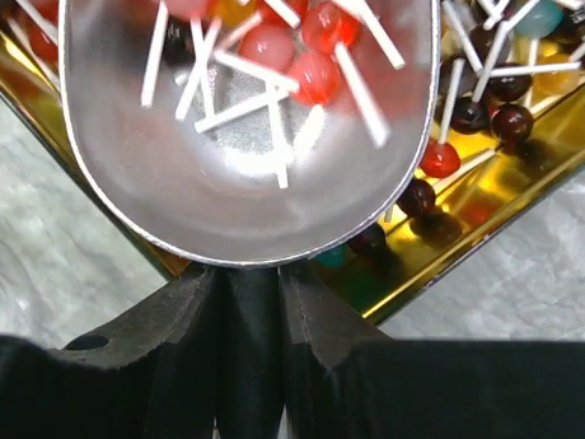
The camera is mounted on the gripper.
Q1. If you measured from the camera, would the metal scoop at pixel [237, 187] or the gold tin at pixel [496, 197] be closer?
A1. the metal scoop

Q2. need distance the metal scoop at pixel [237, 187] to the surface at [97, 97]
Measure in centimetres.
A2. 4.0 centimetres

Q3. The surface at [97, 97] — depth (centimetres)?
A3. 10.8 centimetres

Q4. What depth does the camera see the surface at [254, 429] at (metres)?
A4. 0.103 metres

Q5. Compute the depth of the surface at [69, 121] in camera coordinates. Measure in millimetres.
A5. 101 millimetres

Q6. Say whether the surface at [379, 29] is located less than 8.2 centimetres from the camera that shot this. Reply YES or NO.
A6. NO

